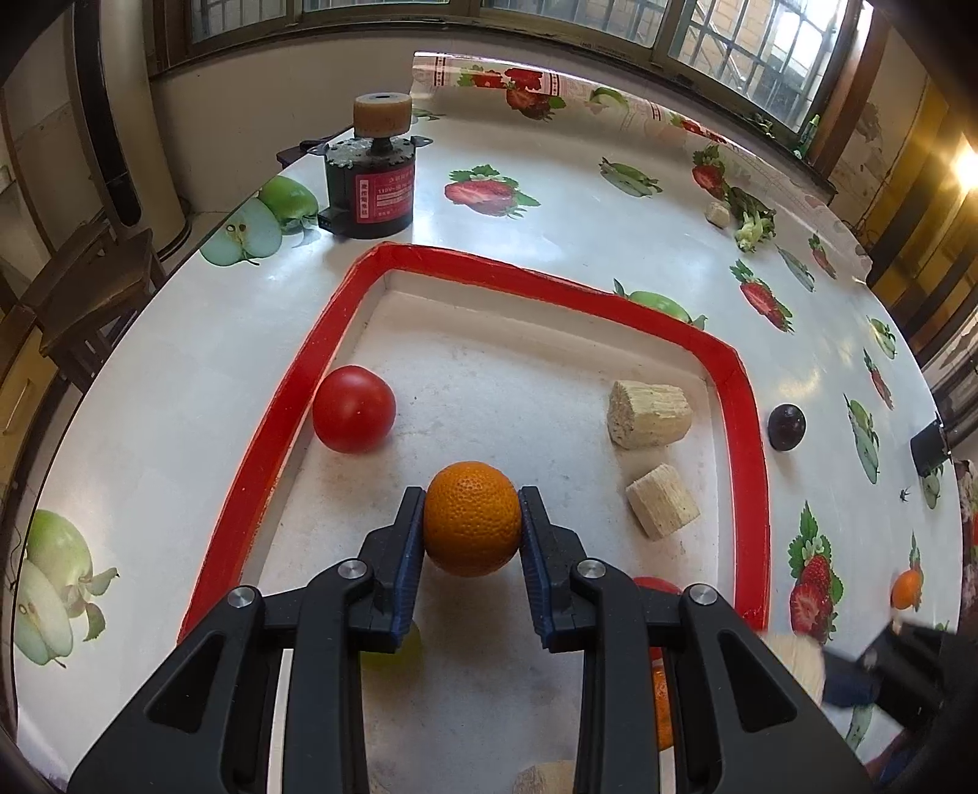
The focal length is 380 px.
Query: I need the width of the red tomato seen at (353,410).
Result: About 3.1 cm.
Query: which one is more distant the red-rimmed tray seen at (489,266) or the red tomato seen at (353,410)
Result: The red-rimmed tray.
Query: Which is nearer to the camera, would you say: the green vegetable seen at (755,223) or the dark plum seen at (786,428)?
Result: The dark plum.
